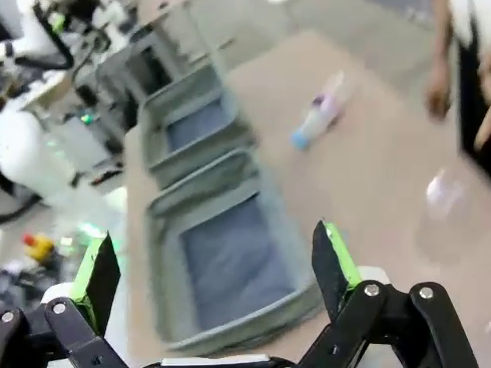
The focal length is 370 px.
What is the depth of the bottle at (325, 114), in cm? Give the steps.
True size ≈ 5.5 cm
Opposite edges: (311, 103), (335, 121)
Size in the image = √((335 - 311)² + (121 - 103)²) = 30 px
Depth = focal length · true size / size in the image = 370 · 5.5 / 30 = 67.8 cm
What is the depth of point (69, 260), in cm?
92.9
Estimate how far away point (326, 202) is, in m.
0.55
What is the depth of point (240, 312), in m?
0.47
